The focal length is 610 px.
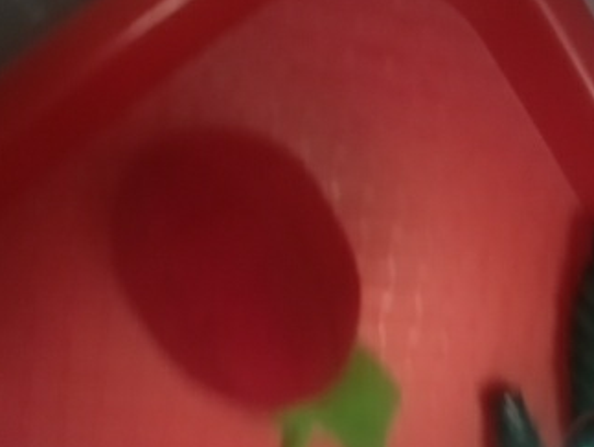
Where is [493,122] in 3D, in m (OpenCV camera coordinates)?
(0.044, -0.023, 0.135)

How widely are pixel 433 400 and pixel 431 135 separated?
0.061m

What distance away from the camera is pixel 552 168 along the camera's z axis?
0.138 meters

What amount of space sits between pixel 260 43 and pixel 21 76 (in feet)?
0.150

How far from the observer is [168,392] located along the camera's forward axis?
13.1cm

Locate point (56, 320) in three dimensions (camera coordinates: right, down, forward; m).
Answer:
(-0.050, 0.020, 0.127)

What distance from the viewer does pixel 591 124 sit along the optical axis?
0.126 m

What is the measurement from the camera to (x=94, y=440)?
0.426 feet

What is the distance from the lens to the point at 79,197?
0.125 meters

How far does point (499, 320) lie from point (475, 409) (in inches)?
0.87

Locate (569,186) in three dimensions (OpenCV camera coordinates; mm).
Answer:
(63, -9, 139)

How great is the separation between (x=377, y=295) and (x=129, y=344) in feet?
0.179

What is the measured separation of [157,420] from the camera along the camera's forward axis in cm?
13.1

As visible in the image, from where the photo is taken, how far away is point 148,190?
0.415 feet

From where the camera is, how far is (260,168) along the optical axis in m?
0.129

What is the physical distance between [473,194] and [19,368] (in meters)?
0.105

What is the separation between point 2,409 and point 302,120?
8.7cm

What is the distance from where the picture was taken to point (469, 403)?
0.139 m
